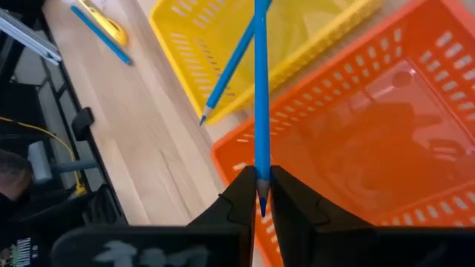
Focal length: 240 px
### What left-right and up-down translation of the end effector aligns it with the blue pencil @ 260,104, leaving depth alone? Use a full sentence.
Depth aside, aligning with the blue pencil @ 260,104 needs a move of 0.001 metres to the left and 0.032 metres up.

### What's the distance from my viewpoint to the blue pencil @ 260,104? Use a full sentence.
In this image, the depth of the blue pencil @ 260,104 is roughly 0.102 metres.

